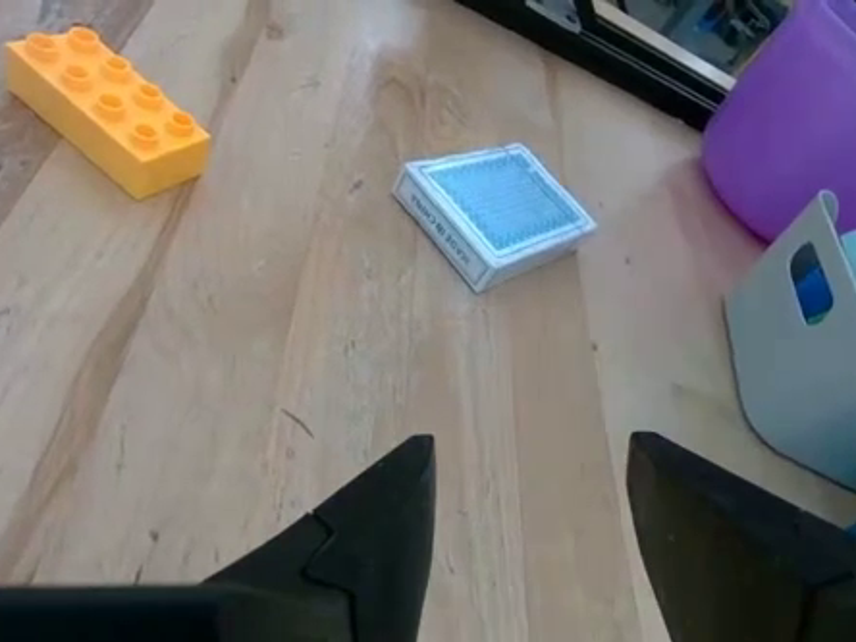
Jaw opening for the orange brick @ column 83, row 87 in cm?
=> Approx. 3.5 centimetres
